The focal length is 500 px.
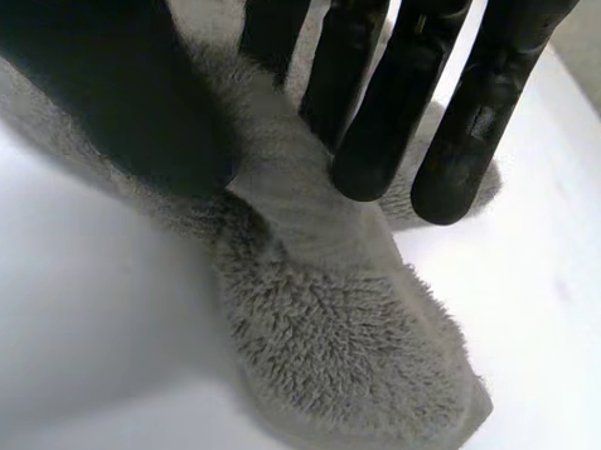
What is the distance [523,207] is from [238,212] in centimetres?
24.9

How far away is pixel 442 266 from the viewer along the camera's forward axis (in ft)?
0.849

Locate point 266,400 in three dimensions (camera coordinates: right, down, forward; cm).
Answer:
(-1.1, 5.5, 15.8)

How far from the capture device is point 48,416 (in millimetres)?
122

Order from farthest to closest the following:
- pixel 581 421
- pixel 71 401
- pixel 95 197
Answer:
pixel 581 421 → pixel 95 197 → pixel 71 401

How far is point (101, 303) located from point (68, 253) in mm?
18

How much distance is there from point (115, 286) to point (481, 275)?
0.201 metres

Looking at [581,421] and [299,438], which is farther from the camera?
[581,421]

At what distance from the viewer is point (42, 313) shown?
0.434 ft

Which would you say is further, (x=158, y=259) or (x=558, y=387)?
(x=558, y=387)

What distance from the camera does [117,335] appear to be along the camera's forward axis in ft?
0.459

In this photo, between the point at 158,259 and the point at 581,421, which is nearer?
the point at 158,259

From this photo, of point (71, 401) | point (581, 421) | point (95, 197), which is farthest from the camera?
point (581, 421)

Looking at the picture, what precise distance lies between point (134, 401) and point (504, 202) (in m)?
0.272

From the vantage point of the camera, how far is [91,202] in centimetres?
15.4

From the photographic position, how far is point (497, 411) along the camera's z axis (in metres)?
0.230

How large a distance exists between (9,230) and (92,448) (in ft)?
0.212

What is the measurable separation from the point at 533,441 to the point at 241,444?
0.515 feet

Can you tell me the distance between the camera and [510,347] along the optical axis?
259mm

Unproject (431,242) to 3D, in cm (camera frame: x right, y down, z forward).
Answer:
(6.9, 0.9, 26.3)

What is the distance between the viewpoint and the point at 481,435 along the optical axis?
21.8 centimetres

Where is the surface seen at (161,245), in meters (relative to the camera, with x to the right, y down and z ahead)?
(-0.045, 0.006, 0.160)

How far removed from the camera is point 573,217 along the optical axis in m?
0.387
